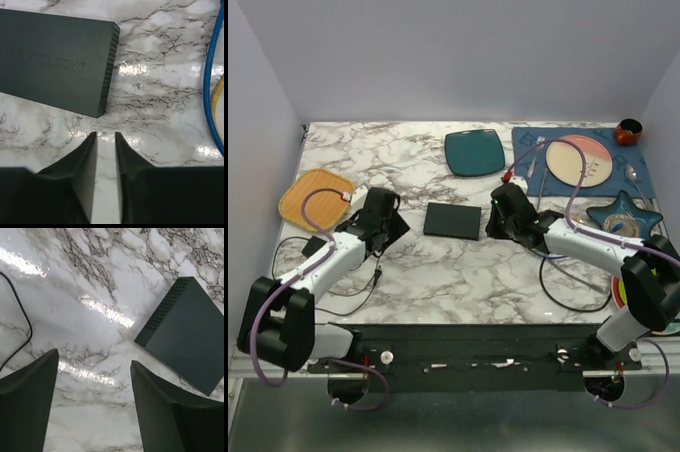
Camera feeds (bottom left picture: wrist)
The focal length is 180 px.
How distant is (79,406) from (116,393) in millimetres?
51

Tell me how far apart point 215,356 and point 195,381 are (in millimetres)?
46

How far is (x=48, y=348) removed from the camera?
0.192m

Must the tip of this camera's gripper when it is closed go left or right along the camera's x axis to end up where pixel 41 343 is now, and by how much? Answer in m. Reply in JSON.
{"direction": "left", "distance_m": 0.059}

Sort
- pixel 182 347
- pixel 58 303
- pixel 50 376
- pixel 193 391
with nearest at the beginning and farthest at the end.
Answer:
1. pixel 50 376
2. pixel 58 303
3. pixel 182 347
4. pixel 193 391

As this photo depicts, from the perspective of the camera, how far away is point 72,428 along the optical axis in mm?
231

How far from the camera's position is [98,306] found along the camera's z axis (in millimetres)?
203

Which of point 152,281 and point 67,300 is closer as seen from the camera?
point 67,300

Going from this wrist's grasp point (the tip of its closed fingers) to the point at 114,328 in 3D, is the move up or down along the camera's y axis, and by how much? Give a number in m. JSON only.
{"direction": "up", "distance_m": 0.035}

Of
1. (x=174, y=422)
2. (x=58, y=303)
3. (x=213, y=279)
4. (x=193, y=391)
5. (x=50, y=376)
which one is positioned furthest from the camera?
(x=193, y=391)

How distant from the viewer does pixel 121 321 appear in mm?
219

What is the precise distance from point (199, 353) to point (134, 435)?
15.5 centimetres

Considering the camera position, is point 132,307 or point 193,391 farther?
point 193,391

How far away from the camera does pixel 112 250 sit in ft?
0.633

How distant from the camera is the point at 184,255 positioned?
232mm

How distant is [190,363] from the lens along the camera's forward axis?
0.251 metres

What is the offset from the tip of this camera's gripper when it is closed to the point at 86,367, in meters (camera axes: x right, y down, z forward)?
(-0.016, 0.012, 0.068)

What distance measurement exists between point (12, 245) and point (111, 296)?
0.348 feet

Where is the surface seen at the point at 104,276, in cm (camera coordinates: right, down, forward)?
(-0.8, -6.8, 19.7)

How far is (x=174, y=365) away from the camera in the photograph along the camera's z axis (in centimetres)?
23.9

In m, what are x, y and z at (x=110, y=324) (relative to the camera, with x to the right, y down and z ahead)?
(-0.002, -0.018, 0.215)

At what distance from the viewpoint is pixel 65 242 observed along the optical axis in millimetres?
172

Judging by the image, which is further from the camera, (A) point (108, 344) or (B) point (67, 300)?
(A) point (108, 344)

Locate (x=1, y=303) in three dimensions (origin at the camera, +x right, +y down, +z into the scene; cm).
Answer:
(-10.2, -3.4, 16.3)

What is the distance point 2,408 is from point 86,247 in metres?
0.166

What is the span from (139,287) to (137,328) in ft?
0.166

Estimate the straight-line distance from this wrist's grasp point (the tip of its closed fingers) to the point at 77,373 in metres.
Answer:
0.073
